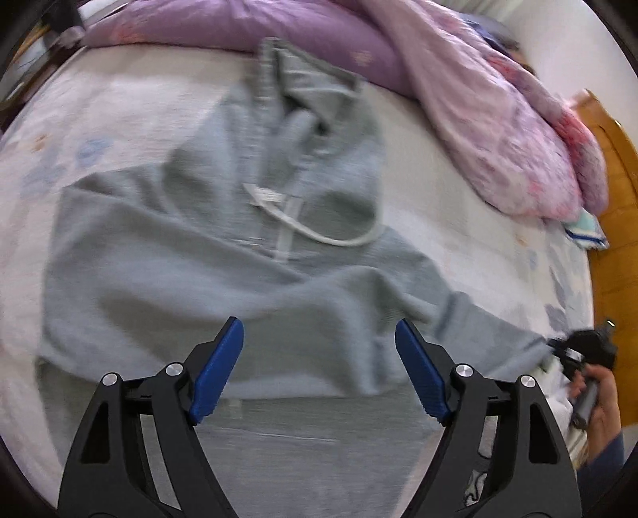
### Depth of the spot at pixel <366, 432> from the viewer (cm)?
Approximately 21.6 centimeters.

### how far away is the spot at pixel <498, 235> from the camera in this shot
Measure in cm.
The spot at pixel <498, 235> sits about 37.6 centimeters away.

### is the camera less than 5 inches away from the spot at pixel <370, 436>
no

